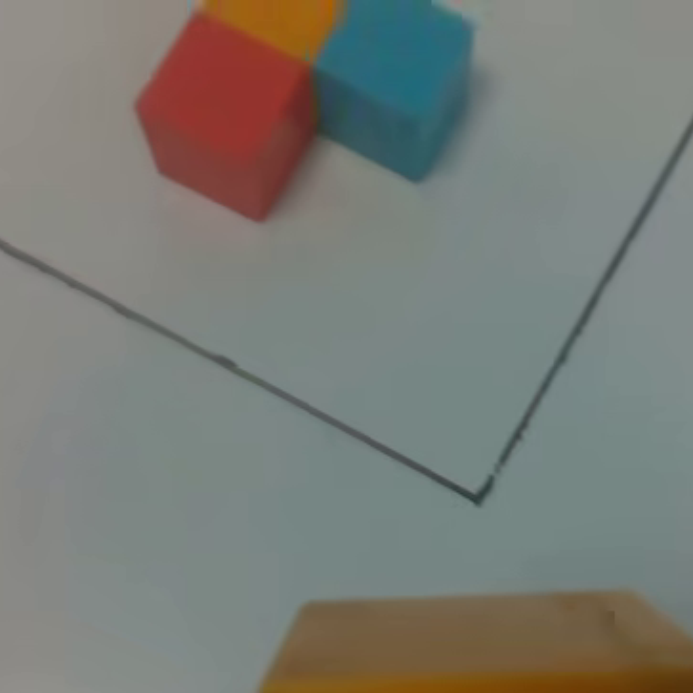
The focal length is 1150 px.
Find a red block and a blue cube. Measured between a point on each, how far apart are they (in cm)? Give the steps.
Red block: pixel (226, 109), depth ≈ 36.0 cm
Blue cube: pixel (390, 77), depth ≈ 36.6 cm
Gap across the image ≈ 5.2 cm
Depth gap = 36.6 - 36.0 = 0.6 cm
Straight-line distance = sqrt(gap across the image^2 + depth gap^2) = sqrt(5.2^2 + 0.6^2) = 5.2 cm
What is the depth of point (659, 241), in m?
0.402
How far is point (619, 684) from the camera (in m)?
0.102
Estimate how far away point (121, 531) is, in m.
0.365
